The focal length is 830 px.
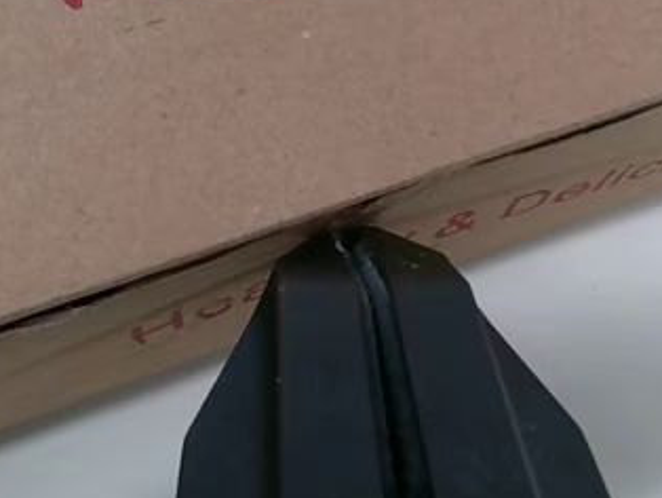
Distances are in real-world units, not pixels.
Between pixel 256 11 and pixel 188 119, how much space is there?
1.7 cm

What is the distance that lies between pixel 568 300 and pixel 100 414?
0.243ft

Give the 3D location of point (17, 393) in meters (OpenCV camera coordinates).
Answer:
(-0.038, 0.018, 0.101)

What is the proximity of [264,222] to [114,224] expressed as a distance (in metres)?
0.01

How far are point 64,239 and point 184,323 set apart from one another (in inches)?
0.97

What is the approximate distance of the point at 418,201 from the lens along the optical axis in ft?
0.31

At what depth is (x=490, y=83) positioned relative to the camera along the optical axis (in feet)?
0.30

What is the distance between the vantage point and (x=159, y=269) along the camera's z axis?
80 mm

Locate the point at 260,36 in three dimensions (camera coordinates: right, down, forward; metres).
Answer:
(-0.008, -0.024, 0.093)

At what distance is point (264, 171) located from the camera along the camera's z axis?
0.280ft

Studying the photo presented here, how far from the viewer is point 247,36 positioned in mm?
93

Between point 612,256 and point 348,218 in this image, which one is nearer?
point 348,218

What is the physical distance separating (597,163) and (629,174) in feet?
0.05

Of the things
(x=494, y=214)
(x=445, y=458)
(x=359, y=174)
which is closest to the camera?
(x=445, y=458)

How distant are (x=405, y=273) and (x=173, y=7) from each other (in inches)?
1.62

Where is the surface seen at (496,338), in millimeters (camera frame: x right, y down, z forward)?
(15, 8, 78)

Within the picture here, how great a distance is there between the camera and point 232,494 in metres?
0.06

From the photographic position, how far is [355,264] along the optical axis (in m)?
0.09

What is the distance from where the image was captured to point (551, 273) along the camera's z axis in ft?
0.44

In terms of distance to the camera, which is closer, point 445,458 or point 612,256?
point 445,458

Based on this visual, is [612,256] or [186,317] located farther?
[612,256]

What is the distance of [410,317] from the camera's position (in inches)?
3.00

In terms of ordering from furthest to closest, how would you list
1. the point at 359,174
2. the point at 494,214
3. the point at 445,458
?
the point at 494,214 > the point at 359,174 > the point at 445,458
